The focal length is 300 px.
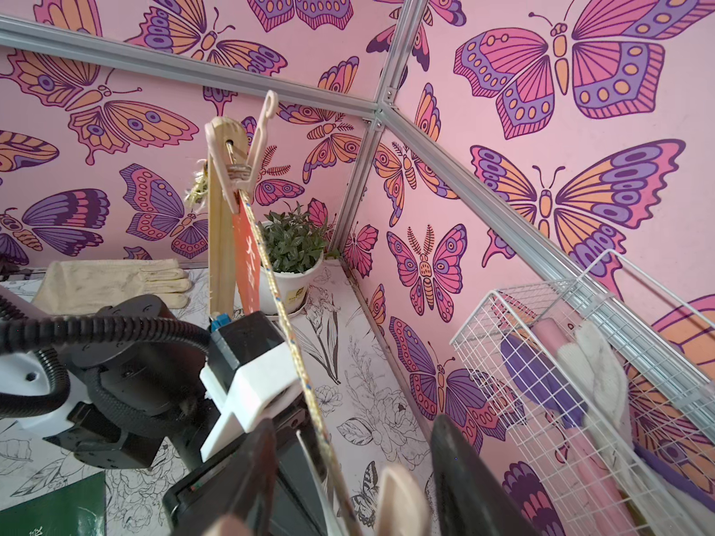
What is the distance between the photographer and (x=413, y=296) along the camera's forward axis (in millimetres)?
657

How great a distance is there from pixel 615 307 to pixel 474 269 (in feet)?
0.679

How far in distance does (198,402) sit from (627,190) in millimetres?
465

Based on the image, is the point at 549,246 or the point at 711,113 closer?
the point at 711,113

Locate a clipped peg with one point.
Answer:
(396, 496)

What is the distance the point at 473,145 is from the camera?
50.1 centimetres

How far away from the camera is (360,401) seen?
0.605 m

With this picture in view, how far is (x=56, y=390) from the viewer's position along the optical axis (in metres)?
0.198

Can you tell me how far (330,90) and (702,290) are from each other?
63.0cm

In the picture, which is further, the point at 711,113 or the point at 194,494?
the point at 711,113

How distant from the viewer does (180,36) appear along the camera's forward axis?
1.567 ft

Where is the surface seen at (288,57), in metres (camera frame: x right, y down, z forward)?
(-0.130, -0.368, 0.558)

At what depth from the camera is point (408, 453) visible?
56.4 cm

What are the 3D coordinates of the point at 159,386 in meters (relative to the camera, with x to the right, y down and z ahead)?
(-0.134, 0.075, 0.204)

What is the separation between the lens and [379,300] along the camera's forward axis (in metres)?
0.771

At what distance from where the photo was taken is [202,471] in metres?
0.166

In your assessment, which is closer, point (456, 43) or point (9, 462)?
point (9, 462)

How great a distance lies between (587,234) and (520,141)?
0.502 feet
